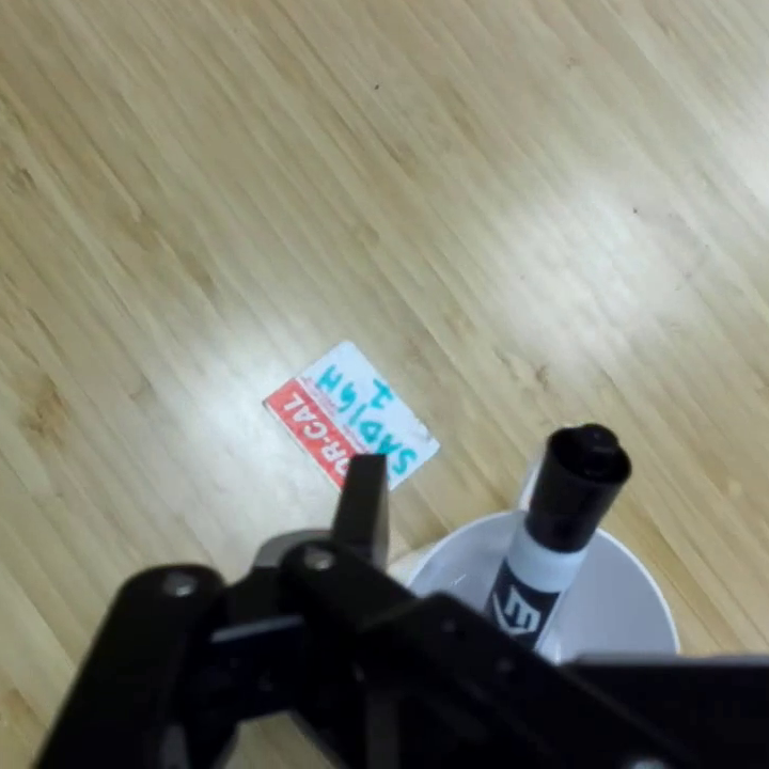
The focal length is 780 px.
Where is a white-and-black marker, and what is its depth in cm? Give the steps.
Position in the image: (583, 471)
Endpoints: (524, 514), (586, 548)
Apparent size = √((586 − 524)² + (548 − 514)²) = 71 px
Real size ≈ 1.5 cm
Distance from the camera = focal length × real size ÷ apparent size = 780 × 1.5 ÷ 71 = 16.5 cm
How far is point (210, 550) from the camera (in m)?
0.242
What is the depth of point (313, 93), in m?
0.288
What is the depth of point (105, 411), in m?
0.245
